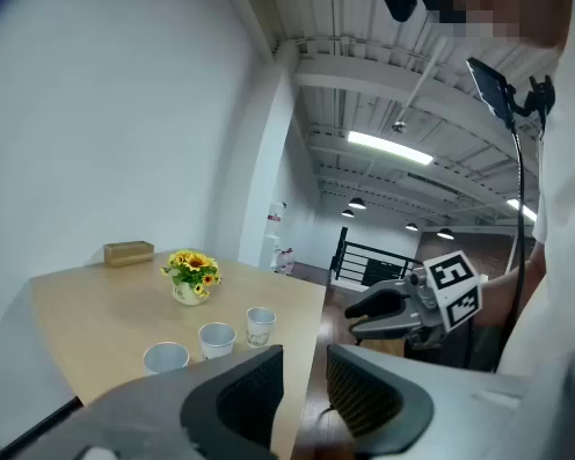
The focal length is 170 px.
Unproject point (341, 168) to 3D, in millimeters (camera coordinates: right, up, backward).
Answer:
(1255, 1483, -4009)

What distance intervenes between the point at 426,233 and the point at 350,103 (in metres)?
3.851

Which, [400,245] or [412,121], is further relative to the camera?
[400,245]

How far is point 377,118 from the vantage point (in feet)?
7.021

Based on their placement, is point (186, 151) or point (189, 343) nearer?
point (189, 343)

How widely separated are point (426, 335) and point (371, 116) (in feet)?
9.226

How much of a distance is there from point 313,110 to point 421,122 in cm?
150.3

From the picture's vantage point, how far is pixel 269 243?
208.1 cm

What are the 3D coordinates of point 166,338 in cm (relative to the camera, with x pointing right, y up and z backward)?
(-30.3, -25.4, -33.1)

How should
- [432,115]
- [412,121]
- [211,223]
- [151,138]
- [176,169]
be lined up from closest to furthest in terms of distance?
1. [151,138]
2. [176,169]
3. [211,223]
4. [432,115]
5. [412,121]

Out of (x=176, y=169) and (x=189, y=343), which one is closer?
(x=189, y=343)

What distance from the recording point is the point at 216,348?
26.2cm

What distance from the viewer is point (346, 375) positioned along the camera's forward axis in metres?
0.073

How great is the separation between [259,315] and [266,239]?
1.664 m

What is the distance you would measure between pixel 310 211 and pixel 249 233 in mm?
2891

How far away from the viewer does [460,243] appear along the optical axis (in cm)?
347.6

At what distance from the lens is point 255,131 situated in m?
1.364

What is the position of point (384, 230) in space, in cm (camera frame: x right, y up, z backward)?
(247.9, 5.2, -414.4)

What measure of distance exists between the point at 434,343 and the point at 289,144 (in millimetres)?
2704

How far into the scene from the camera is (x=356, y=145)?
2892 millimetres

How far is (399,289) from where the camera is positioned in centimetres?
24.0

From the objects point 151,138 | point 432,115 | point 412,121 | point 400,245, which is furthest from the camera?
point 400,245

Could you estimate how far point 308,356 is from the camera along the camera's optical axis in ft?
1.246
